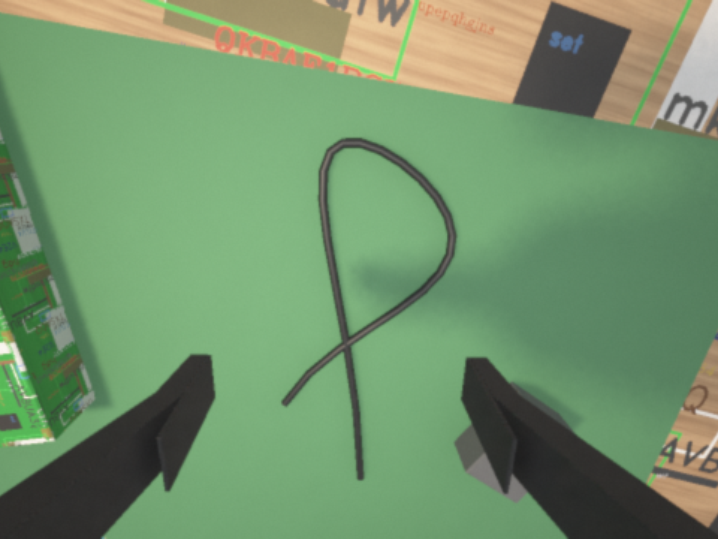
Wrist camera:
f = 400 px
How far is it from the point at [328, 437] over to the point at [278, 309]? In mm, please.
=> About 86 mm.
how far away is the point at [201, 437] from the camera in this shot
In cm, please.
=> About 23.3 cm.
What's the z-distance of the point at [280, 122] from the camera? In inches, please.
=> About 7.3 in.
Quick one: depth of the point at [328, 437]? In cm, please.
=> About 23.7 cm.
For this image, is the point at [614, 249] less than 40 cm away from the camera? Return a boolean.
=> True
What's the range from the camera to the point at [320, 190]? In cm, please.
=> About 19.0 cm.
